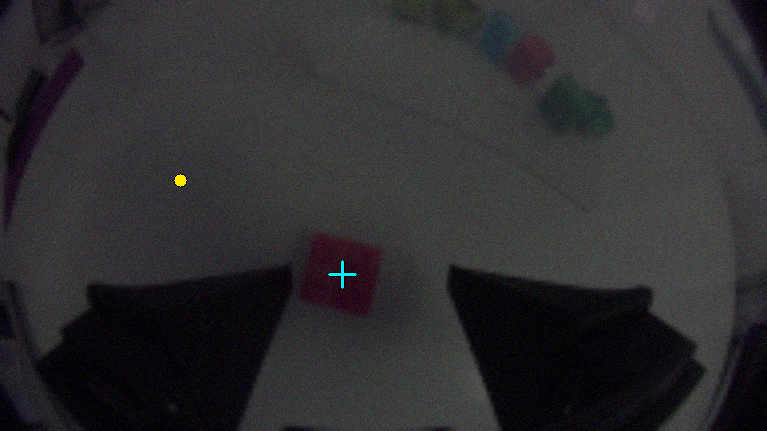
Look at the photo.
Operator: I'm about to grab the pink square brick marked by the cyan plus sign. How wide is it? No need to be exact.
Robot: 3 centimeters
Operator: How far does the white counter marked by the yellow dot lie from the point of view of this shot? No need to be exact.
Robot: 14 centimeters
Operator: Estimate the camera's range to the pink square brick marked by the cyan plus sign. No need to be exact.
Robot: 11 centimeters
